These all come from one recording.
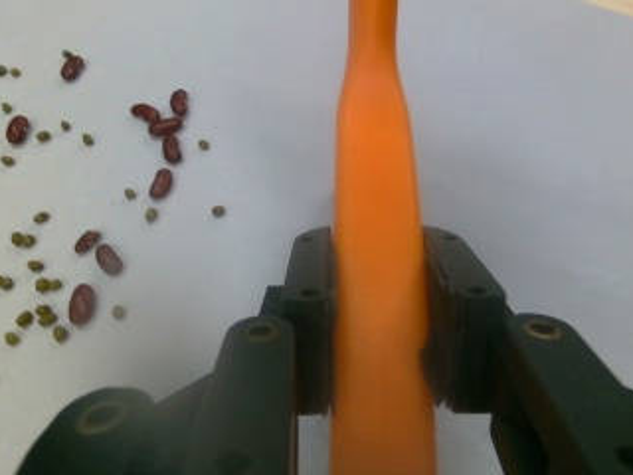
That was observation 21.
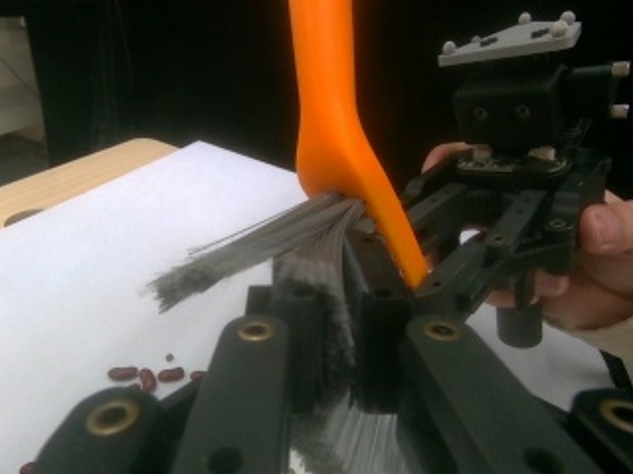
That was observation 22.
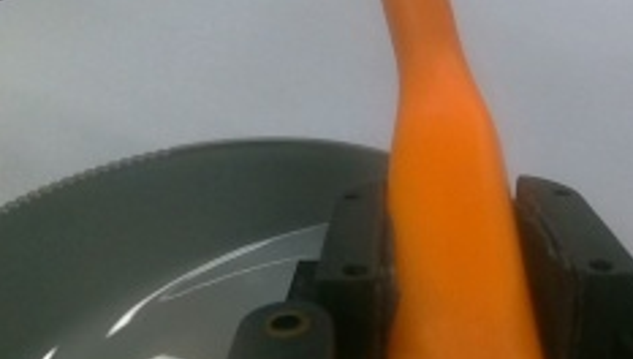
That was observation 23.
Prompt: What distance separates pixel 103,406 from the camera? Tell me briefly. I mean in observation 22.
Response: I'd say 5.7 cm.

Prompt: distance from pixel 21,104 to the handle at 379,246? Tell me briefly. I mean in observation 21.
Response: Roughly 22.3 cm.

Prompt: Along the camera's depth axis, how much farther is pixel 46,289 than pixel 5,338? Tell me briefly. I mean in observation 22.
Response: Pixel 46,289 is 4.3 cm farther back.

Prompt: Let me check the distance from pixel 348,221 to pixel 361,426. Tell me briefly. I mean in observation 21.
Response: ~3.9 cm

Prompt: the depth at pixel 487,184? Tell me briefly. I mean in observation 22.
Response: Approximately 20.3 cm.

